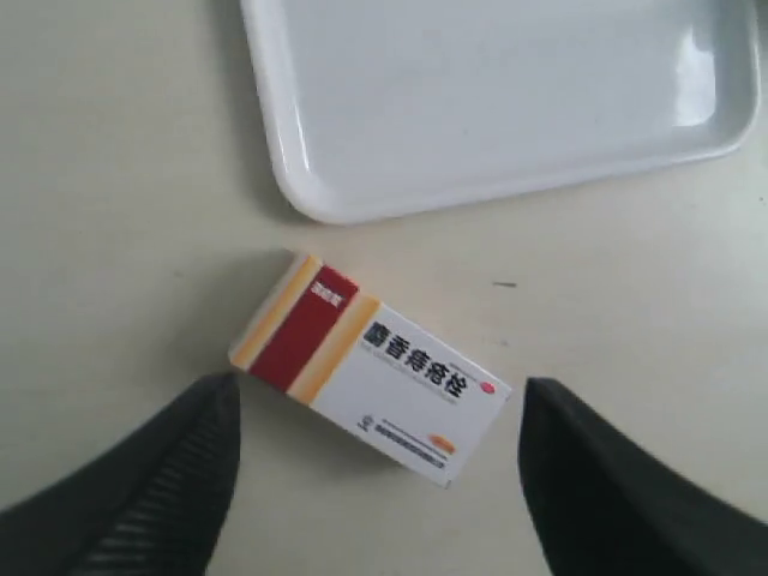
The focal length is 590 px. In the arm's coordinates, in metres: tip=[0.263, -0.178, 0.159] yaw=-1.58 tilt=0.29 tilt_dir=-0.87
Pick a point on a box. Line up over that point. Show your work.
Box: pixel (324, 341)
Where the gripper would land: (313, 280)
Offset right in the image ≈ 0.004 m
Offset up in the image ≈ -0.027 m
Image right, in the arm's axes = (cos(yaw), sin(yaw)) = (cos(-1.58), sin(-1.58)) = (-0.009, -1.000)
Image up, in the arm's axes = (-sin(yaw), cos(yaw)) = (1.000, -0.009)
Move = offset right × image right + offset up × image up = 0.004 × (-0.009, -1.000) + (-0.027) × (1.000, -0.009) = (-0.027, -0.004) m
New position = tip + move = (0.263, -0.178) + (-0.027, -0.004) = (0.236, -0.182) m
Length of the move = √((-0.027)² + (-0.004)²) = 0.027 m
Lined up to begin with (within 0.02 m)? 0.027 ≥ 0.02, so no
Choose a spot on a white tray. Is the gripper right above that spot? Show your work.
White tray: pixel (403, 107)
Where the gripper would land: (313, 280)
Offset right in the image ≈ 0.050 m
Offset up in the image ≈ 0.077 m
Image right, in the arm's axes = (cos(yaw), sin(yaw)) = (cos(-1.58), sin(-1.58)) = (-0.009, -1.000)
Image up, in the arm's axes = (-sin(yaw), cos(yaw)) = (1.000, -0.009)
Move = offset right × image right + offset up × image up = 0.050 × (-0.009, -1.000) + 0.077 × (1.000, -0.009) = (0.077, -0.051) m
New position = tip + move = (0.263, -0.178) + (0.077, -0.051) = (0.340, -0.229) m
Length of the move = √(0.077² + (-0.051)²) = 0.092 m
Lined up (within 0.02 m)? 0.092 ≥ 0.02, so no
